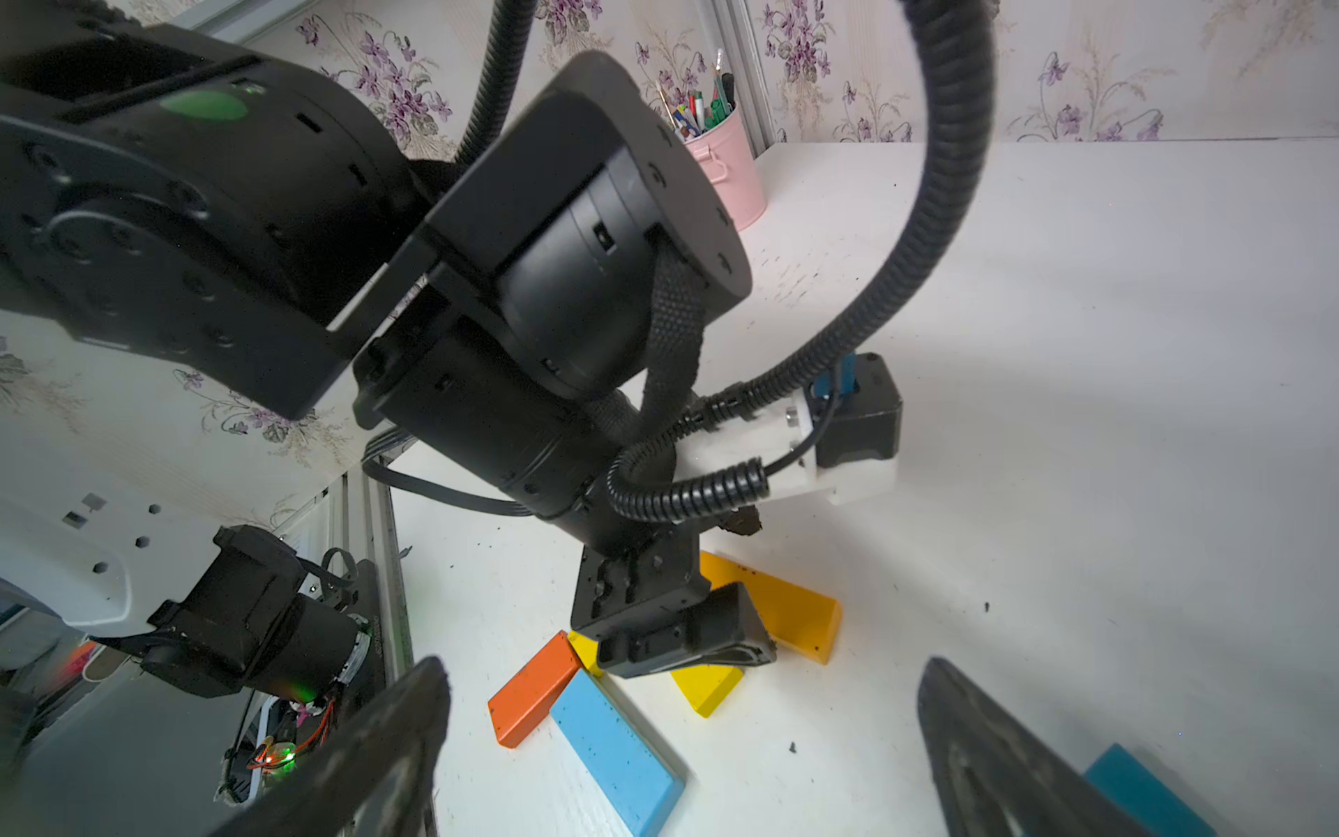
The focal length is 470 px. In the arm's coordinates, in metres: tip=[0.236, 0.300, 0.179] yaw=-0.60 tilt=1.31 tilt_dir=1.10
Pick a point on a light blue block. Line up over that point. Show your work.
Light blue block: pixel (639, 782)
Where the gripper would land: (837, 829)
Offset right in the picture ≈ -0.089 m
Offset up in the picture ≈ 0.019 m
Picture right, in the arm's axes = (cos(yaw), sin(yaw)) = (cos(-0.60), sin(-0.60)) = (0.825, -0.565)
Picture up, in the arm's axes = (-sin(yaw), cos(yaw)) = (0.565, 0.825)
Move = offset right × picture right + offset up × picture up = -0.089 × (0.825, -0.565) + 0.019 × (0.565, 0.825) = (-0.063, 0.066) m
Target = tip + move = (0.236, 0.300) + (-0.063, 0.066) = (0.173, 0.366) m
Distance to move = √((-0.063)² + 0.066²) = 0.091 m
Lined up already (within 0.02 m)? 0.091 ≥ 0.02, so no
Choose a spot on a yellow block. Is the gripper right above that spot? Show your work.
Yellow block: pixel (802, 617)
Where the gripper would land: (837, 829)
Offset right in the picture ≈ 0.005 m (measured in the arm's xy plane; from this camera angle, the point appears left of the landing spot)
Offset up in the picture ≈ 0.078 m
Picture right, in the arm's axes = (cos(yaw), sin(yaw)) = (cos(-0.60), sin(-0.60)) = (0.825, -0.565)
Picture up, in the arm's axes = (-sin(yaw), cos(yaw)) = (0.565, 0.825)
Move = offset right × picture right + offset up × picture up = 0.005 × (0.825, -0.565) + 0.078 × (0.565, 0.825) = (0.048, 0.062) m
Target = tip + move = (0.236, 0.300) + (0.048, 0.062) = (0.284, 0.362) m
Distance to move = √(0.048² + 0.062²) = 0.078 m
Lined up (within 0.02 m)? 0.078 ≥ 0.02, so no
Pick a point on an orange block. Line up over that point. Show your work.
Orange block: pixel (518, 707)
Where the gripper would land: (837, 829)
Offset right in the picture ≈ -0.175 m
Offset up in the picture ≈ 0.059 m
Picture right, in the arm's axes = (cos(yaw), sin(yaw)) = (cos(-0.60), sin(-0.60)) = (0.825, -0.565)
Picture up, in the arm's axes = (-sin(yaw), cos(yaw)) = (0.565, 0.825)
Move = offset right × picture right + offset up × picture up = -0.175 × (0.825, -0.565) + 0.059 × (0.565, 0.825) = (-0.111, 0.148) m
Target = tip + move = (0.236, 0.300) + (-0.111, 0.148) = (0.125, 0.448) m
Distance to move = √((-0.111)² + 0.148²) = 0.185 m
Lined up already (within 0.02 m)? 0.185 ≥ 0.02, so no
